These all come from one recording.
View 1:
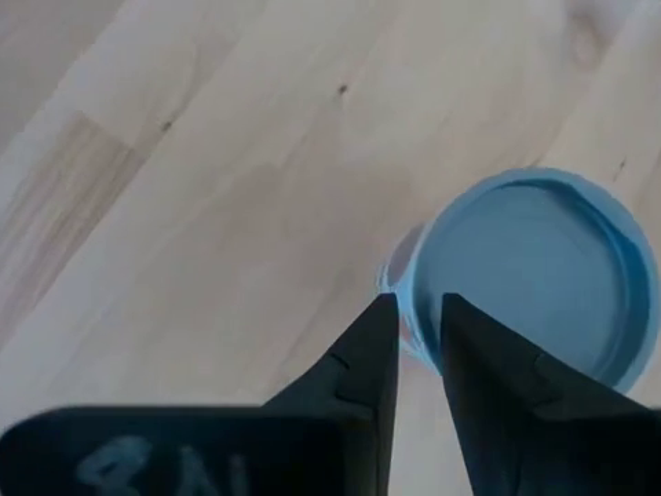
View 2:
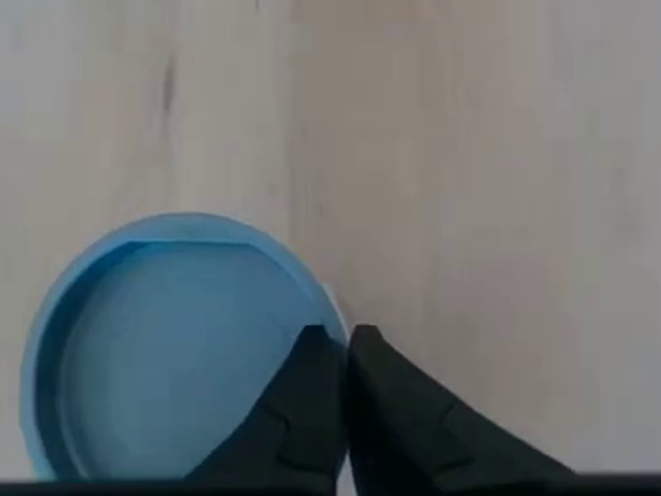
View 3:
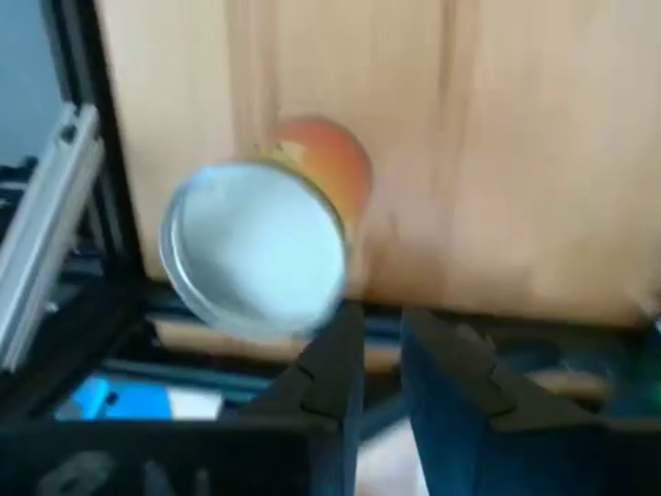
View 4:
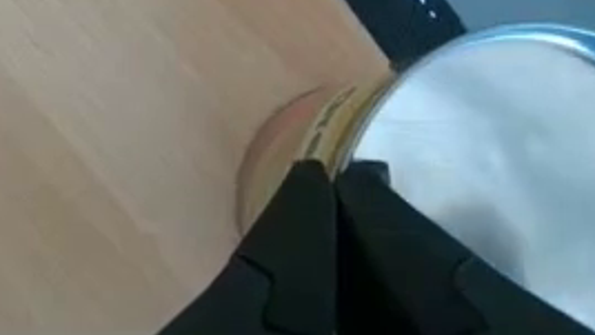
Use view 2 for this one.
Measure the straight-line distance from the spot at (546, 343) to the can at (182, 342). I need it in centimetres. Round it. My estimate is 13 cm.
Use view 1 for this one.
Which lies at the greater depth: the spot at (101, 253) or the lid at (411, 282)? The spot at (101, 253) is deeper.
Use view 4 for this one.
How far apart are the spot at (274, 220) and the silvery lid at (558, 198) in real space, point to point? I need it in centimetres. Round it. Roughly 7 cm in a straight line.
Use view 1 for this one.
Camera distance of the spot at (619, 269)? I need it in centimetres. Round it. I'd estimate 11 cm.
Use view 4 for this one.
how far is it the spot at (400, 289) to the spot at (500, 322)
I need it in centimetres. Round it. My estimate is 1 cm.
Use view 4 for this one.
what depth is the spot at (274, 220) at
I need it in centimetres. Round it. Maybe 8 cm.
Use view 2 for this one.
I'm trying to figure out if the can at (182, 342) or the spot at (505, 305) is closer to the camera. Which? That would be the can at (182, 342).
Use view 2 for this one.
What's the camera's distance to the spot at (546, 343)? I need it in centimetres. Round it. Roughly 20 cm from the viewpoint.
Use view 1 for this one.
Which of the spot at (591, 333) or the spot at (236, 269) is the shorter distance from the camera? The spot at (591, 333), by the look of it.
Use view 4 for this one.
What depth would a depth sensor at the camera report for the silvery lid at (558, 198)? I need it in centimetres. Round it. Its depth is about 14 cm.
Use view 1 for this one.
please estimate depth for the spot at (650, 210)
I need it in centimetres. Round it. Close to 20 cm.
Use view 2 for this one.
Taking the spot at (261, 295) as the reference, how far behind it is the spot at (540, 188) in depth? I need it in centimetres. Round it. Roughly 9 cm.
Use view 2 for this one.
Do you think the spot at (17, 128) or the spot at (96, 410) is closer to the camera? Closer: the spot at (96, 410)
